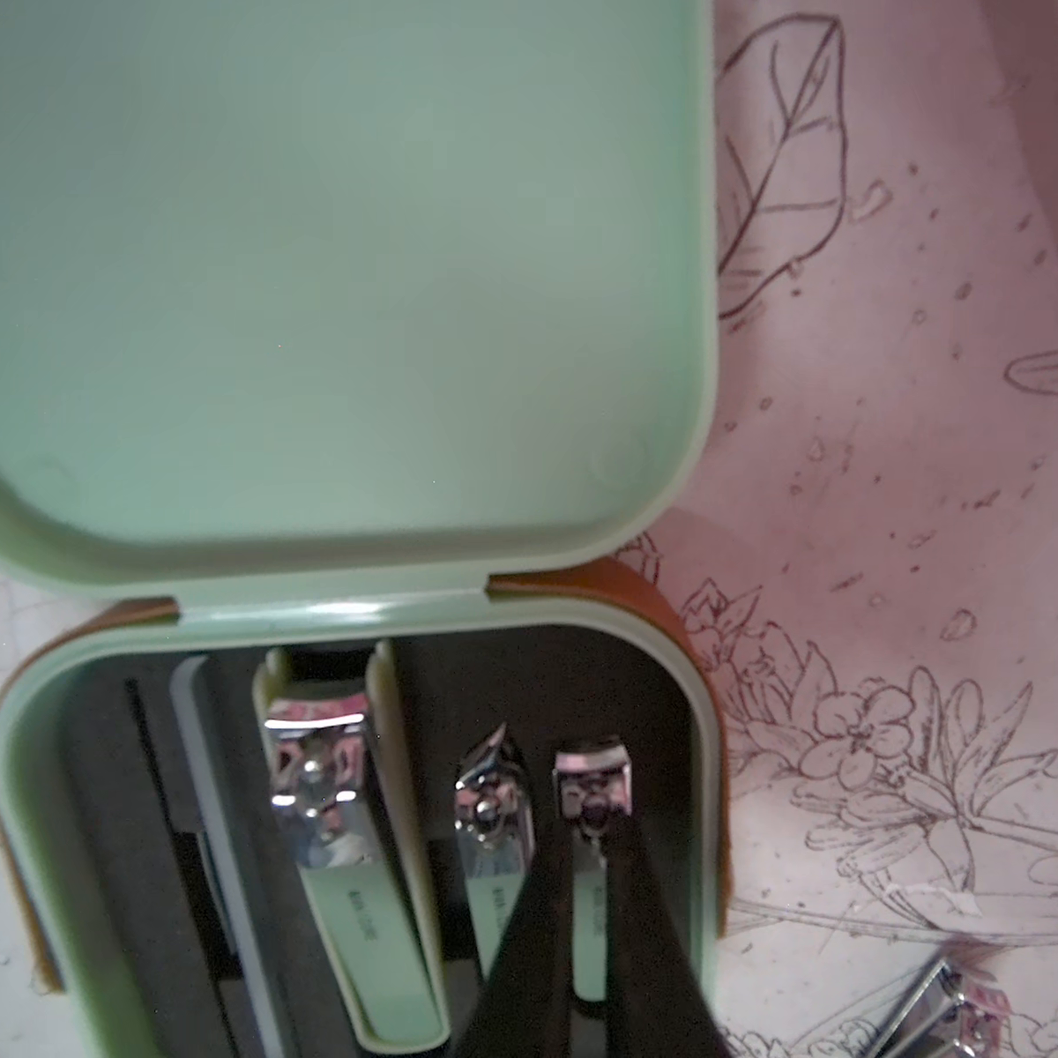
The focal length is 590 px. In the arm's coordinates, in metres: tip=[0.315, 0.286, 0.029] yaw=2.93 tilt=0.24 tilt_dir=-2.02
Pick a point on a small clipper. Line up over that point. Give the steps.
Small clipper: at (592, 778)
Where the gripper would land: (588, 776)
Error right in the image ≈ 0.000 m
Error up in the image ≈ 0.011 m
Image right, in the arm's axes = (cos(yaw), sin(yaw)) = (cos(2.93), sin(2.93)) = (-0.978, 0.210)
Image up, in the arm's axes = (-sin(yaw), cos(yaw)) = (-0.210, -0.978)
Move = error right · image right + error up · image up = 0.000 · (-0.978, 0.210) + 0.011 · (-0.210, -0.978) = (-0.002, -0.011) m
Target = tip + move = (0.315, 0.286) + (-0.002, -0.011) = (0.313, 0.275) m
Length of the move = √((-0.002)² + (-0.011)²) = 0.011 m
Lined up already (within 0.02 m)? 0.011 < 0.02, so yes
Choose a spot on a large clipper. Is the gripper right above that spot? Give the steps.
Large clipper: at (341, 824)
Where the gripper would land: (588, 776)
Error right in the image ≈ -0.038 m
Error up in the image ≈ 0.008 m, after correcting for the viewing angle (in raw pixels, the point is below the landing spot)
Image right, in the arm's axes = (cos(yaw), sin(yaw)) = (cos(2.93), sin(2.93)) = (-0.978, 0.210)
Image up, in the arm's axes = (-sin(yaw), cos(yaw)) = (-0.210, -0.978)
Move = error right · image right + error up · image up = -0.038 · (-0.978, 0.210) + 0.008 · (-0.210, -0.978) = (0.035, -0.016) m
Target = tip + move = (0.315, 0.286) + (0.035, -0.016) = (0.350, 0.270) m
Length of the move = √(0.035² + (-0.016)²) = 0.038 m
Lined up (within 0.02 m)? 0.038 ≥ 0.02, so no
